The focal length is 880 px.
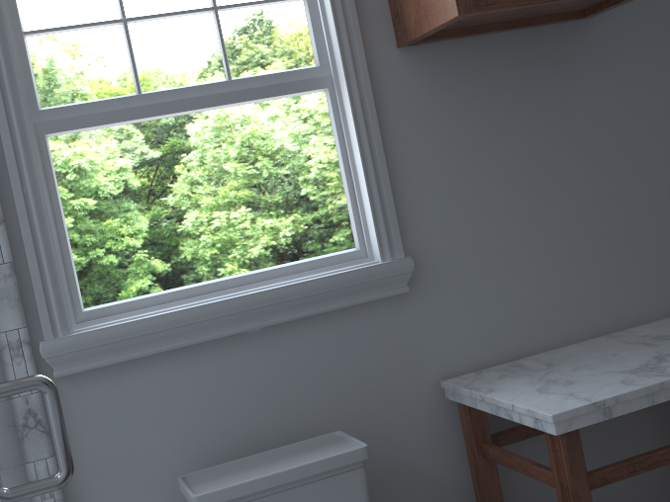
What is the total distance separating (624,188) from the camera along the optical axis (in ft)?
8.99

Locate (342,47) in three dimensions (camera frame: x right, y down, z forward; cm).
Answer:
(2, -56, 240)

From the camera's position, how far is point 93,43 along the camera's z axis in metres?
14.7

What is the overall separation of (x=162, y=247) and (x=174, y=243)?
0.67ft

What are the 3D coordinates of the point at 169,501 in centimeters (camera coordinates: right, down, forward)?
(-43, 65, 225)

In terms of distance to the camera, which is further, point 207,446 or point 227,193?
point 227,193

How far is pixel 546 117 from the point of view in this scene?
2644 mm

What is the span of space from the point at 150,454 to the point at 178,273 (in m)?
12.3

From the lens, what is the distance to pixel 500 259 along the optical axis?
2589mm

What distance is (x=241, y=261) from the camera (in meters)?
14.5

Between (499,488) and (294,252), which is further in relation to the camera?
(294,252)

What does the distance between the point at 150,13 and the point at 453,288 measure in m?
13.5

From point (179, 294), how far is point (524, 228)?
1.03 meters

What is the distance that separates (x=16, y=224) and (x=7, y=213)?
0.11ft

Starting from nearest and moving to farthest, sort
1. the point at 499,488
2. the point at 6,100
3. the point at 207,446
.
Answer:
1. the point at 6,100
2. the point at 207,446
3. the point at 499,488

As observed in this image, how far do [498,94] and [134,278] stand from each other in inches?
481

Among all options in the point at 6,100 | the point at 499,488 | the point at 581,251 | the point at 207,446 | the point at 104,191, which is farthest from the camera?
the point at 104,191

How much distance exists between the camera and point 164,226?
47.2ft

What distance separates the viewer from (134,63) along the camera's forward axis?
229cm

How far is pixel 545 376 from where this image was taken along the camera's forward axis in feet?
7.72

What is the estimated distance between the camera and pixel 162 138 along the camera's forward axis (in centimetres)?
1458

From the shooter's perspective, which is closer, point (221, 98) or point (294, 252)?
point (221, 98)

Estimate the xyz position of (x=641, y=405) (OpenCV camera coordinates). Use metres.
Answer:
(0.71, 0.36, 2.09)
